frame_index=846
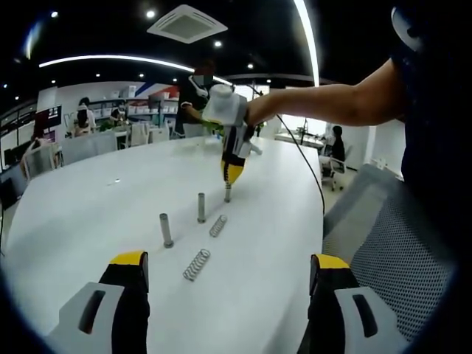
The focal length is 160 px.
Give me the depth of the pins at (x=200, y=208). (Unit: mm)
277 millimetres
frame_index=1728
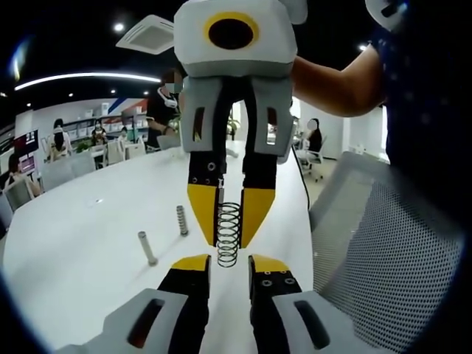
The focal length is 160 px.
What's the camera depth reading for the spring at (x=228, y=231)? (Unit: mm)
109 millimetres
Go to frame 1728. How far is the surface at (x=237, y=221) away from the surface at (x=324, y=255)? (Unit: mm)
230 millimetres
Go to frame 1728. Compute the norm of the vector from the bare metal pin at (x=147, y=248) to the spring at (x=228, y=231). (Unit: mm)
148 millimetres
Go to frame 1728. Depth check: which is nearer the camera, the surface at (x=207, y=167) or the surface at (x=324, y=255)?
The surface at (x=207, y=167)
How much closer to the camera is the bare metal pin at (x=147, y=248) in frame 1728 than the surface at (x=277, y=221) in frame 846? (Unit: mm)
128 millimetres
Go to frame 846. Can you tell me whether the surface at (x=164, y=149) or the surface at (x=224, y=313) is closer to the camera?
The surface at (x=224, y=313)
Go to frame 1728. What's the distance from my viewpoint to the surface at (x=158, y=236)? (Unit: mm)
256 millimetres
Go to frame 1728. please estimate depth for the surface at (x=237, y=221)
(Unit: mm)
111 millimetres
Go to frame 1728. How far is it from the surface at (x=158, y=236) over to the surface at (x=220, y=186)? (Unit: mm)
218 millimetres
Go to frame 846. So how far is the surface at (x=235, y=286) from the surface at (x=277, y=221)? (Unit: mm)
176 millimetres
